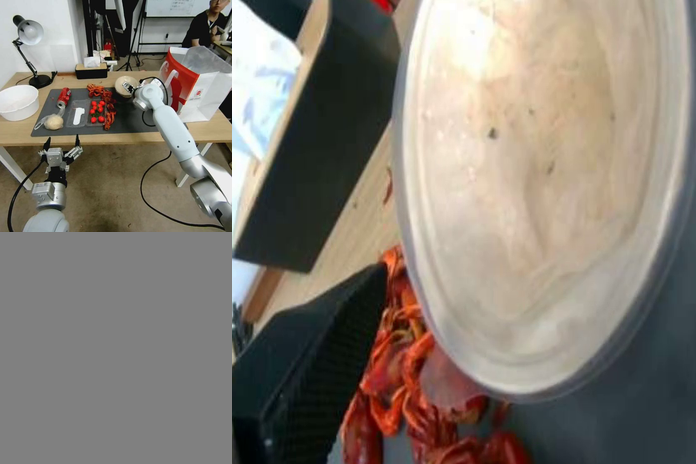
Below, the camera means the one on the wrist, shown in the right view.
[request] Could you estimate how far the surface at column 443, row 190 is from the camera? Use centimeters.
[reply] About 22.0 cm.
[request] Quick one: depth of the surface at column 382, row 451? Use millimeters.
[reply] About 290 mm.
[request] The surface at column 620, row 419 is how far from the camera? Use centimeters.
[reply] About 16.5 cm.
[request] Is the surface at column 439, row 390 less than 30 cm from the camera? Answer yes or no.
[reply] Yes.
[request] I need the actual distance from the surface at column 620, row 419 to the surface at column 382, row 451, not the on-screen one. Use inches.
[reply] About 7.3 in.
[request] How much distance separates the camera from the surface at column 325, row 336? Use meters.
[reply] About 0.091 m.
